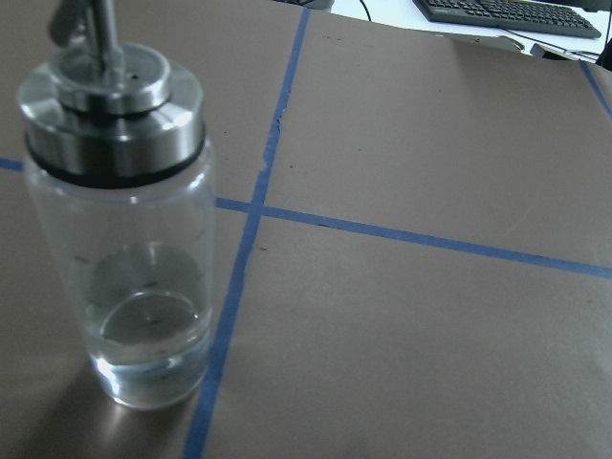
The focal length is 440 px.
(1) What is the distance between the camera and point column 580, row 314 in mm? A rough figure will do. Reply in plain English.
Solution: About 324 mm.
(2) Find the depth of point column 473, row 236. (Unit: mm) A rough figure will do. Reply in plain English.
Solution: It's 360 mm away.
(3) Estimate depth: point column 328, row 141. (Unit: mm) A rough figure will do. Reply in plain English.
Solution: Depth: 413 mm.
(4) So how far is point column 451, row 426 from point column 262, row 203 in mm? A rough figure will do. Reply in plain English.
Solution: It comes to 199 mm.
